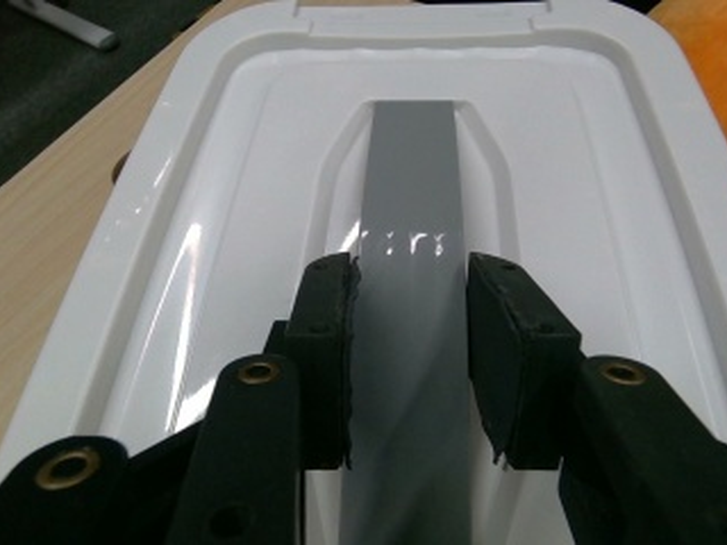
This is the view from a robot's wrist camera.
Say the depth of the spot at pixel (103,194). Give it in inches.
12.7in.

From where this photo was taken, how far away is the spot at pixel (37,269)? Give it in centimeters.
29.5cm.

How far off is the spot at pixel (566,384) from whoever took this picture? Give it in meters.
0.074m.

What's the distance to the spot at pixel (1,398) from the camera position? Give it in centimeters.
25.2cm.

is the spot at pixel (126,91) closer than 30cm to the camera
Nope.

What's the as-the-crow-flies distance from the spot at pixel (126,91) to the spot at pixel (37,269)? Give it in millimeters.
162mm.

